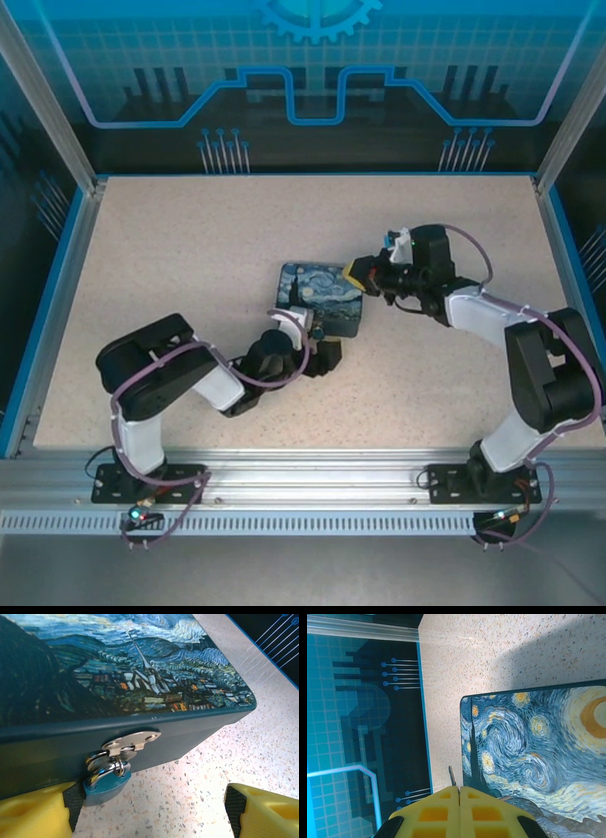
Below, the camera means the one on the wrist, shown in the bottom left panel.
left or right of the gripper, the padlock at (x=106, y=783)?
left
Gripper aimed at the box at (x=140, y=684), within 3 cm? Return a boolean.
false
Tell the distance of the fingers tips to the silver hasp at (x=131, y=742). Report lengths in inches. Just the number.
1.5
